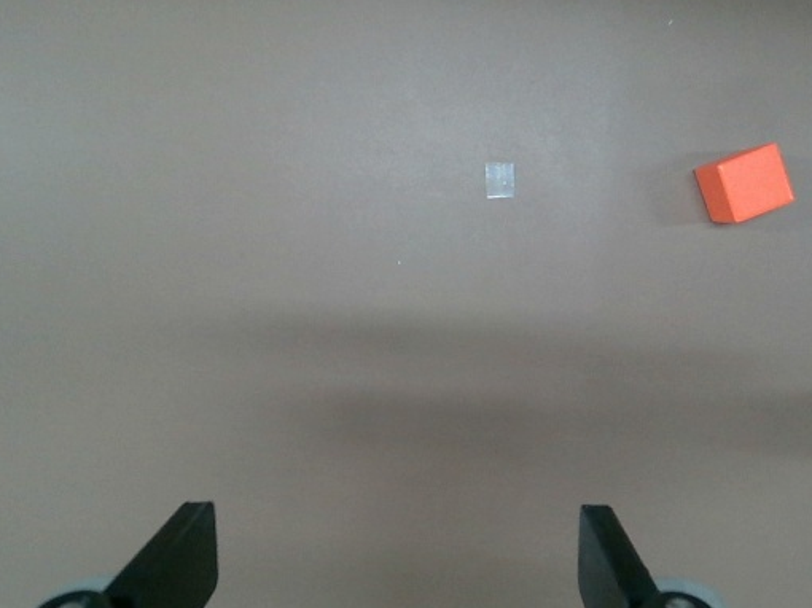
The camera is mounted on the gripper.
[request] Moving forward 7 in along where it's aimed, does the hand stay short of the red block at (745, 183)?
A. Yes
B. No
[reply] A
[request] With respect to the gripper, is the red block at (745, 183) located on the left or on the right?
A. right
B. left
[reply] A
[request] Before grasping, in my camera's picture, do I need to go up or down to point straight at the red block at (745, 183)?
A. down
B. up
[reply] B
